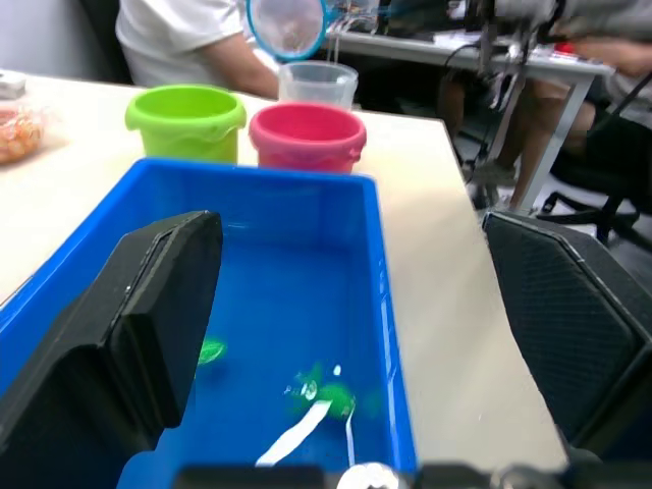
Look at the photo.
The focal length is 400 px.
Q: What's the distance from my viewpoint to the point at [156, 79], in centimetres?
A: 86.4 cm.
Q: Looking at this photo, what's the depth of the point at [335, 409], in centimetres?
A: 20.1 cm.
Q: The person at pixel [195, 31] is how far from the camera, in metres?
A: 0.784 m.
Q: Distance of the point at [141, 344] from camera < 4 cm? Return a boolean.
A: False
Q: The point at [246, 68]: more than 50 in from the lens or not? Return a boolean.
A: False
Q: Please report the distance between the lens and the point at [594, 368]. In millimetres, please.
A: 62 mm.
